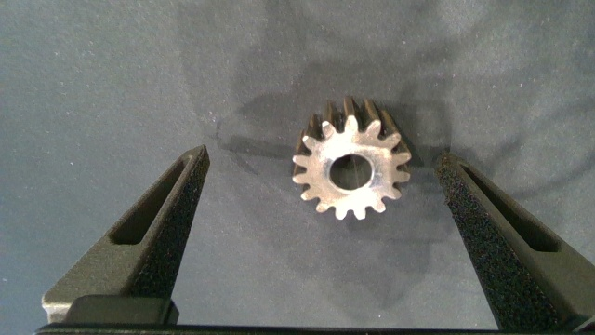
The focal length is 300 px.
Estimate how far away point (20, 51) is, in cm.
12.4
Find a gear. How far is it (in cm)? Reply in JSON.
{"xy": [350, 163], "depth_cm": 12.0}
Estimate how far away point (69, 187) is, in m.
0.157
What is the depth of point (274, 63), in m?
0.118
